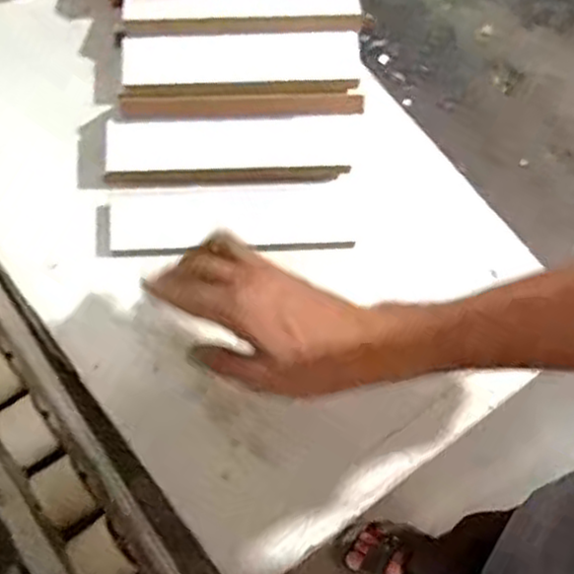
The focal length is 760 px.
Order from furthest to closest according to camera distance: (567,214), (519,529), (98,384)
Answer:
(567,214) > (98,384) > (519,529)

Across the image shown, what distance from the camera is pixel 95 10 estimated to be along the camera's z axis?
66.4cm

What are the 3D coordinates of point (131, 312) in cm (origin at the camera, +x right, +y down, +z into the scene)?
(-12.0, 2.0, 58.6)

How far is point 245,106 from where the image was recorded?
2.059ft

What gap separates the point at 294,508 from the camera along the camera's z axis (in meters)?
0.539

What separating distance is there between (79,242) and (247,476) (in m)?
0.229

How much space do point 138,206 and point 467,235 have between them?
26.5 cm

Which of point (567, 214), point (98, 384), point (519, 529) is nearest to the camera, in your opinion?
point (519, 529)

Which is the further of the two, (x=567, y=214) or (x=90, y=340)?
(x=567, y=214)

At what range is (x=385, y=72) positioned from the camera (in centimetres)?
162.1

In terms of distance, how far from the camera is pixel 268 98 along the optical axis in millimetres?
628

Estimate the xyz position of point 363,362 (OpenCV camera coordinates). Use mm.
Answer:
(44, 44, 437)

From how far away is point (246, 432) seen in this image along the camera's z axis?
1.840 feet

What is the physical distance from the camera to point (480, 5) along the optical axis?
1664 mm

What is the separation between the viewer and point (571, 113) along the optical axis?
165.8 cm

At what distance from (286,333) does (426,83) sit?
4.298ft

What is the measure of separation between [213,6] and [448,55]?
1097mm

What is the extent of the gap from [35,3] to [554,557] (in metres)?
0.600

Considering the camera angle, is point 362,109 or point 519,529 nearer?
point 519,529

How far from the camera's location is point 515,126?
64.96 inches

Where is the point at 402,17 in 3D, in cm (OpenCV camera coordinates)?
(24.0, -55.5, 163.4)

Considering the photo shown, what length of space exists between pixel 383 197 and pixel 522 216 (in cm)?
106.9

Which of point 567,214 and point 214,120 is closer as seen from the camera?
point 214,120
